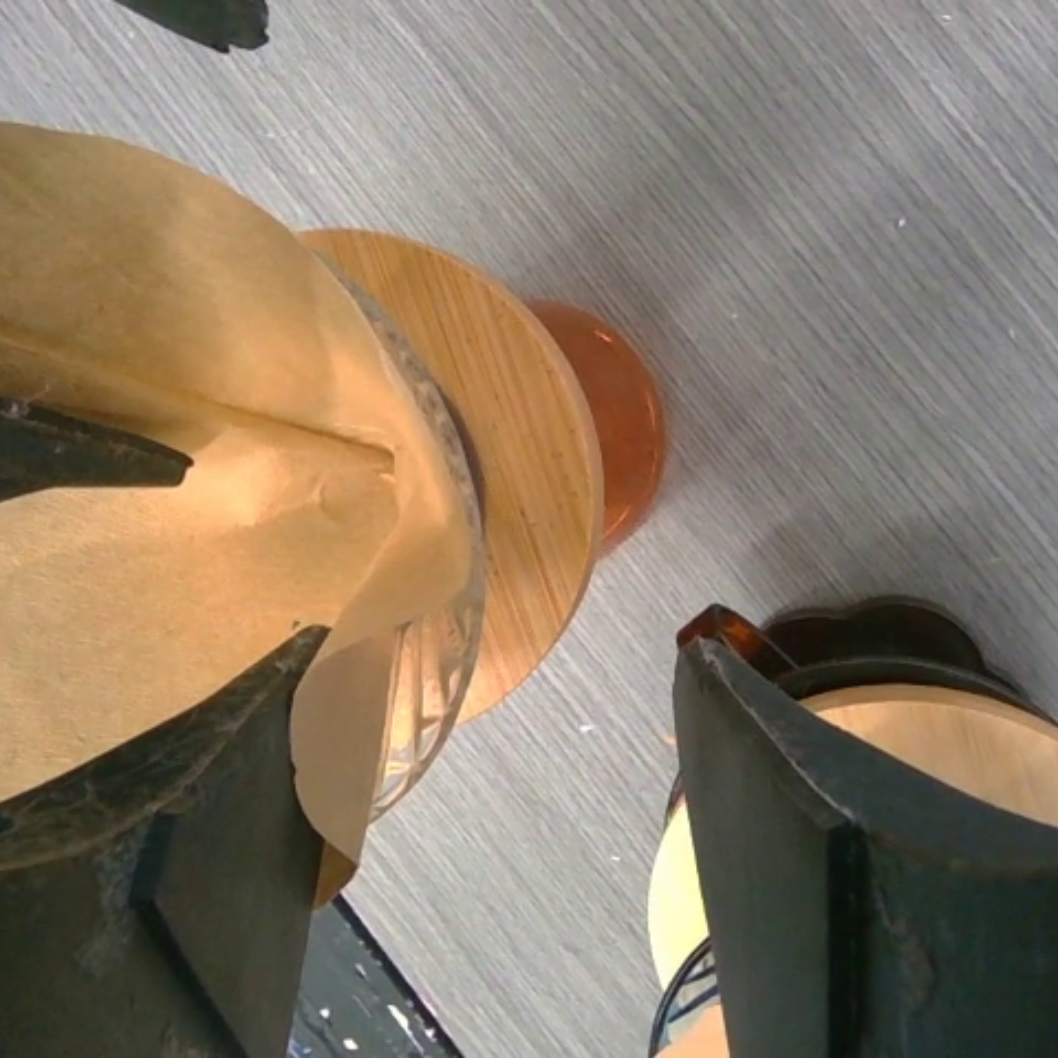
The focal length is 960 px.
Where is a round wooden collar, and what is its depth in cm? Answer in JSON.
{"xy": [481, 342], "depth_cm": 17.0}
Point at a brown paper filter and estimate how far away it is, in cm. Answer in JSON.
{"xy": [60, 274], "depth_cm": 11.8}
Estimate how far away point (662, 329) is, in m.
0.30
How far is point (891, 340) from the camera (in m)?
0.28
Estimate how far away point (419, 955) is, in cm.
37.4
